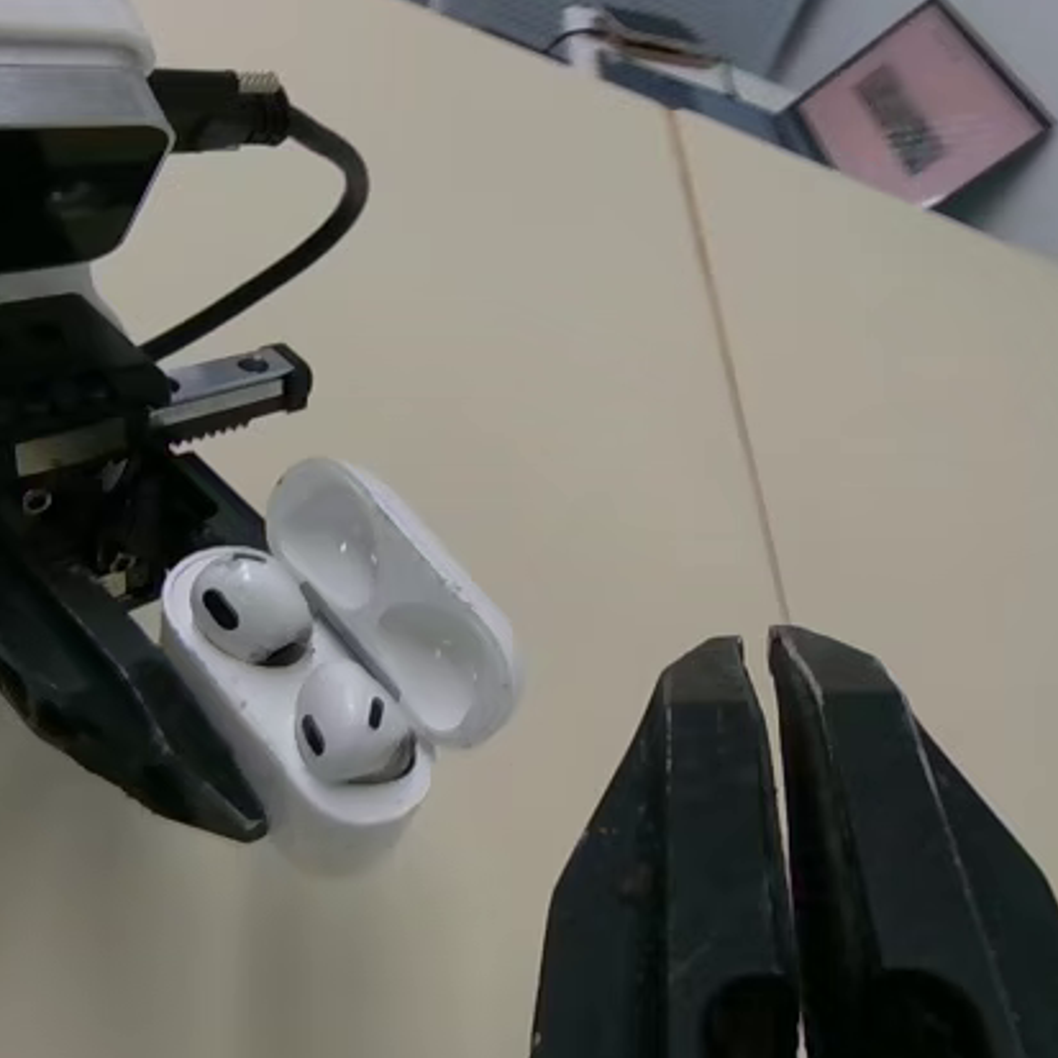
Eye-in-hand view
Quick check: width of the small white earbud near column 252, row 610? Roughly is fine.
19 mm

Give an estimate of the distance between the white earbud case near column 400, row 610 and the small white earbud near column 252, row 610. Roughly is fine.
22 mm

